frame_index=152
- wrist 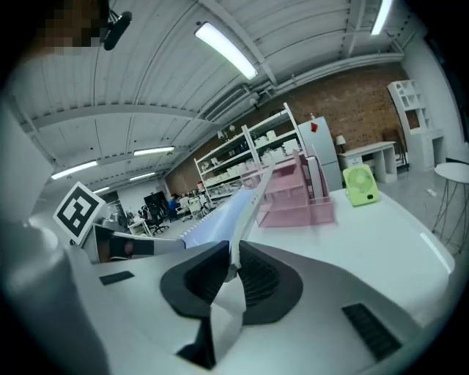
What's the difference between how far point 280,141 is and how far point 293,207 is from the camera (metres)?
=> 1.83
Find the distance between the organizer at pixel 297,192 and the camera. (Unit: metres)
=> 0.36
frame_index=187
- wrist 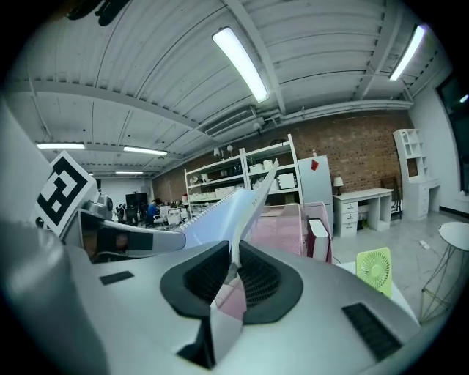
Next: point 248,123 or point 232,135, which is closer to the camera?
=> point 248,123
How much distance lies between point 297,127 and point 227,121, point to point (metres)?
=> 1.63
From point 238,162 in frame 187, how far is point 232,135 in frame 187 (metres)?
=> 0.79
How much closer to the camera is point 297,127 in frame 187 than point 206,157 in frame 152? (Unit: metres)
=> 1.04
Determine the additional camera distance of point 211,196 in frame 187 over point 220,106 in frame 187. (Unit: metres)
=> 0.77
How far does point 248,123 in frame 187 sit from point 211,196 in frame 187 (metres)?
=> 1.95
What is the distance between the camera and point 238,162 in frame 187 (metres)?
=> 2.72
